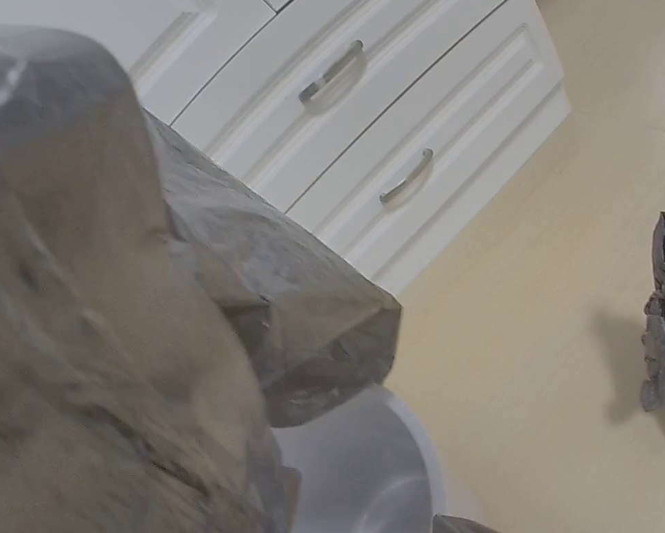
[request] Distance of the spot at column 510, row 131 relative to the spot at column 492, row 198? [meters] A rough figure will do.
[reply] 0.12 m
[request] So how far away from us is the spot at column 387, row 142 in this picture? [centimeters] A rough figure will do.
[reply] 51 cm
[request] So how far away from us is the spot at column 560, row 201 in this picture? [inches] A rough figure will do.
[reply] 22 in
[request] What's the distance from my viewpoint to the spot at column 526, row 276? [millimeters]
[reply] 512 mm
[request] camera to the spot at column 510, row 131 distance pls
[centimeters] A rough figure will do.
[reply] 60 cm
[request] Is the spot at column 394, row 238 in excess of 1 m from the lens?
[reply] no
